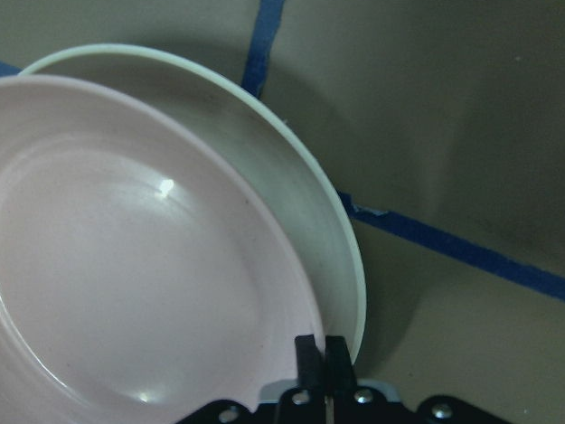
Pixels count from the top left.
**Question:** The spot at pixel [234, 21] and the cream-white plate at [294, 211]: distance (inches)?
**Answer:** Around 3.2 inches.

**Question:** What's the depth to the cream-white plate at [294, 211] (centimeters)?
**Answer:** Approximately 18.2 centimeters.

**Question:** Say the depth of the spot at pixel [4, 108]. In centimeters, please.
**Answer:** That's 14.8 centimeters.

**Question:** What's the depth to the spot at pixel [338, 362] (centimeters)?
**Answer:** 13.6 centimeters, roughly.

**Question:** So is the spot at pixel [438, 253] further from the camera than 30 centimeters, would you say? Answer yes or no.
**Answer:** No.

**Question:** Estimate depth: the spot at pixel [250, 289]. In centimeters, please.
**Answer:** About 17.1 centimeters.

